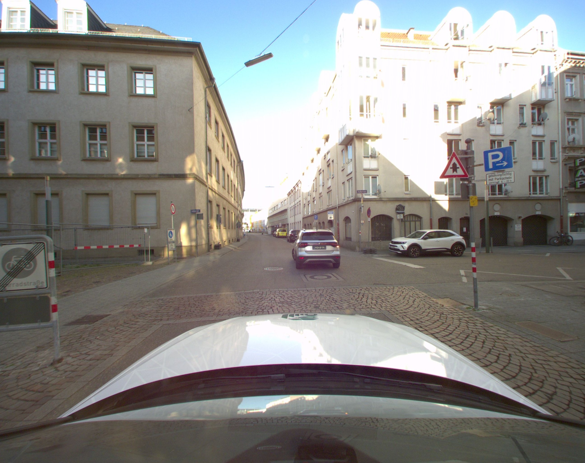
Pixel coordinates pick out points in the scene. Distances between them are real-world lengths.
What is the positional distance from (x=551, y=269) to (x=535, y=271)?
0.90 meters

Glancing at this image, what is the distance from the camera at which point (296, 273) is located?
25.4 feet

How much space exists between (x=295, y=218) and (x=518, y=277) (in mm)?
38238

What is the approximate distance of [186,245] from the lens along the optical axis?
1406cm

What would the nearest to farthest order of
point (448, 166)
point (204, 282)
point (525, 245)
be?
point (448, 166) → point (204, 282) → point (525, 245)

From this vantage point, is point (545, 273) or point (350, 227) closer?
point (545, 273)

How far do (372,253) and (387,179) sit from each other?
536 cm

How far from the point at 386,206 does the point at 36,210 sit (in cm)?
2220

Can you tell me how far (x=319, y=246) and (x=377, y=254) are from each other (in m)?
7.25

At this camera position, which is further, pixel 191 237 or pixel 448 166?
pixel 191 237

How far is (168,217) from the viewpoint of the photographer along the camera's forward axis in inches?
549

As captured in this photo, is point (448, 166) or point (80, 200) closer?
point (448, 166)

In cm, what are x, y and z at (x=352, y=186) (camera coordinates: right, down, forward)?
(403, -306, 1570)

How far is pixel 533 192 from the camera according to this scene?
17836 mm

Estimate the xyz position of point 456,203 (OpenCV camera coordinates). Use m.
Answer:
(11.66, -1.89, 15.96)

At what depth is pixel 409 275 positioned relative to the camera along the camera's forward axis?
278 inches

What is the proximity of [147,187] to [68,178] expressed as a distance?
14.1 feet

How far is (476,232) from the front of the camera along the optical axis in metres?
16.1

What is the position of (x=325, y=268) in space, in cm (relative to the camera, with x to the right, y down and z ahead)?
(110, 142, 828)

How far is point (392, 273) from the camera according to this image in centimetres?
745

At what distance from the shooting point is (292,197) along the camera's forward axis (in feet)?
157

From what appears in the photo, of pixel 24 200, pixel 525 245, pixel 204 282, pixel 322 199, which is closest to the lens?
pixel 204 282

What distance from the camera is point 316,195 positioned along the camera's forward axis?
88.2ft
